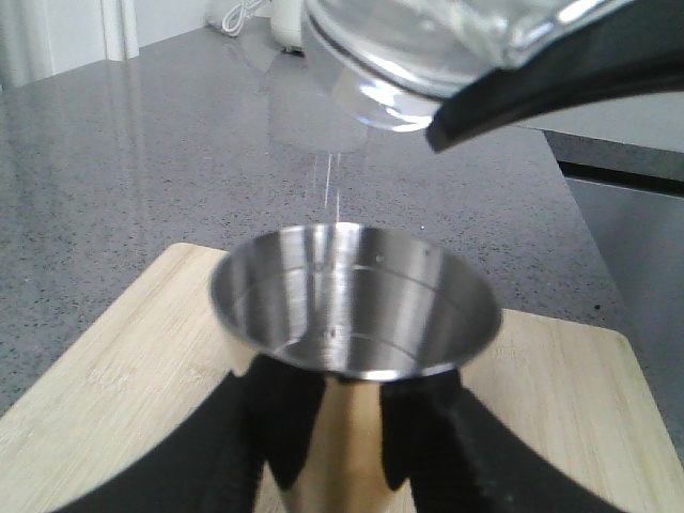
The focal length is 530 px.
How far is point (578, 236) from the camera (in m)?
0.452
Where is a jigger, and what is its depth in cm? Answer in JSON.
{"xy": [353, 321], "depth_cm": 10.9}
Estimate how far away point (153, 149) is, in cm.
50.4
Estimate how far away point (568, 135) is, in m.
0.720
